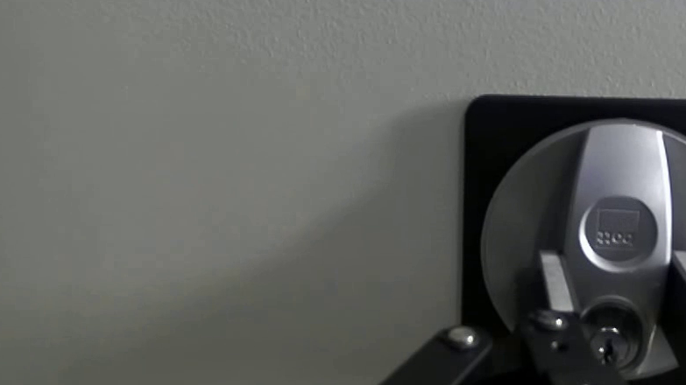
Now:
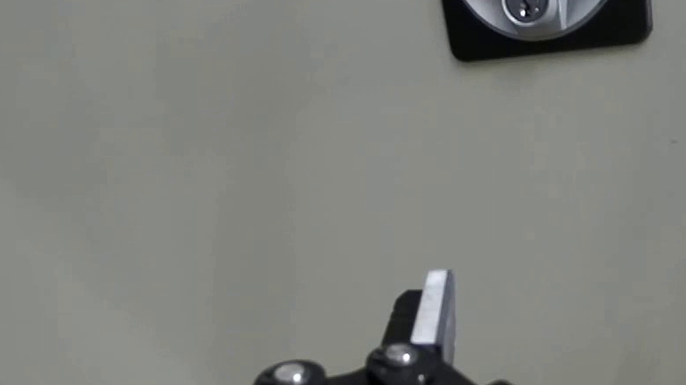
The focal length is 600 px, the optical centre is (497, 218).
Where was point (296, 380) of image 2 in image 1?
on the gripper
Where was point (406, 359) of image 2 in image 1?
on the gripper
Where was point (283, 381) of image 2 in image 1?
on the gripper
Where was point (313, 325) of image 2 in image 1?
out of view
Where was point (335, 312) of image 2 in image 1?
out of view
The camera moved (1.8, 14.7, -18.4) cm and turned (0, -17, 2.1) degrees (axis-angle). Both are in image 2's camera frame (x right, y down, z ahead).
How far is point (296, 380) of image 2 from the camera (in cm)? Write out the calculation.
Match in image 1: it moves with the camera, so can't triangulate
Depth ~ 10.7 cm
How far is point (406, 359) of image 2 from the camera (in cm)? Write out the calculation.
Match in image 1: it moves with the camera, so can't triangulate
Depth ~ 11.4 cm
